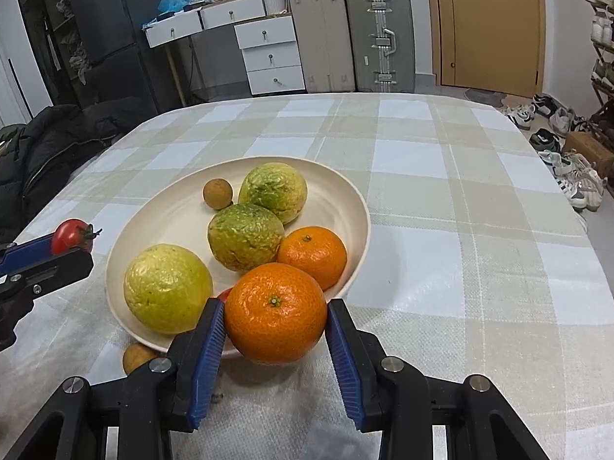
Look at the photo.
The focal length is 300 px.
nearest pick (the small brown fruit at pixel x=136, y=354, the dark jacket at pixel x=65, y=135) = small brown fruit
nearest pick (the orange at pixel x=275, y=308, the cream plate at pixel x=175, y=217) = orange
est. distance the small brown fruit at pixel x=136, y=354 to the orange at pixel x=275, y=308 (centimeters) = 10.3
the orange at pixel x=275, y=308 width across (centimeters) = 4.1
